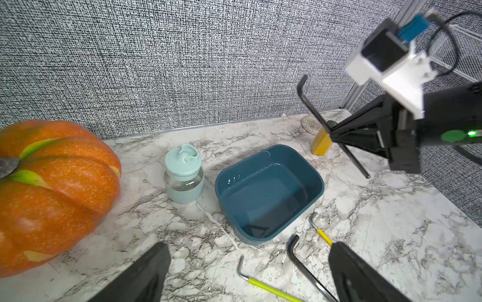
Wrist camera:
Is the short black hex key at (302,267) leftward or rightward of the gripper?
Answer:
Aligning the TCP with the short black hex key at (302,267) requires a shift to the right.
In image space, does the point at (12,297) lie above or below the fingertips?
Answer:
The point at (12,297) appears below the fingertips in the 2D image.
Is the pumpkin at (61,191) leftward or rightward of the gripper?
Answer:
Aligning the TCP with the pumpkin at (61,191) requires a shift to the left.
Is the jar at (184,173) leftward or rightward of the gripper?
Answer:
Aligning the TCP with the jar at (184,173) requires a shift to the left.
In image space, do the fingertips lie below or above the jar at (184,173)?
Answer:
The fingertips appear below the jar at (184,173) in the photo.
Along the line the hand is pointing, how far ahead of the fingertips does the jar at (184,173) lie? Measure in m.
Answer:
Moving straight along its axis, the tool tip reaches the level of the jar at (184,173) after 0.191 m.
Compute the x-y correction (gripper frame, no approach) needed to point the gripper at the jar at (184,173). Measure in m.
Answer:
The sideways and vertical offset from the gripper's axis to the jar at (184,173) is 0.108 m left and 0.078 m down.
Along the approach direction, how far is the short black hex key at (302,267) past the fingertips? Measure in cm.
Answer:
The approach depth from the fingertips to the short black hex key at (302,267) is about 13.5 cm.
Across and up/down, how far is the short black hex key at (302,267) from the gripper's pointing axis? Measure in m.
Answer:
Aligning the claw with the short black hex key at (302,267) in the gripper's frame takes 0.110 m right and 0.244 m down.
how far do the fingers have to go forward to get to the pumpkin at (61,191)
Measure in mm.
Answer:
The gripper's remaining advance to be level with the pumpkin at (61,191) is 119 mm.
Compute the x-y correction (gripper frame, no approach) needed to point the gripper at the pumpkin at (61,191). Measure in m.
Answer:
The alignment correction needed for the pumpkin at (61,191) in the tool frame is 0.250 m left and 0.057 m down.
